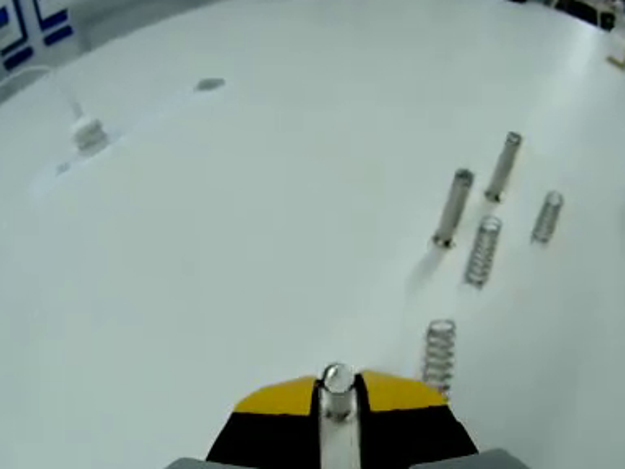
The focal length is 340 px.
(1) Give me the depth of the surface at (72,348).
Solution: Somewhere near 17.6 centimetres.
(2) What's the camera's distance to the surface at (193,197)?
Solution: Close to 26.0 centimetres.
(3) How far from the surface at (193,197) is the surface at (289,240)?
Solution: Around 9.1 centimetres, point to point.
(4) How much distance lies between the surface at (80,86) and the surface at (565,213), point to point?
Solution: 72.5 centimetres or so.
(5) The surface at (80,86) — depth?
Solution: 48.0 centimetres or so.
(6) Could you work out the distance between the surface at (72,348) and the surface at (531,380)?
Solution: approx 27.8 centimetres
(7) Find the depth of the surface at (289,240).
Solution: Its depth is about 22.8 centimetres.
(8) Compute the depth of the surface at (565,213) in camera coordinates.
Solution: It's about 22.9 centimetres away.
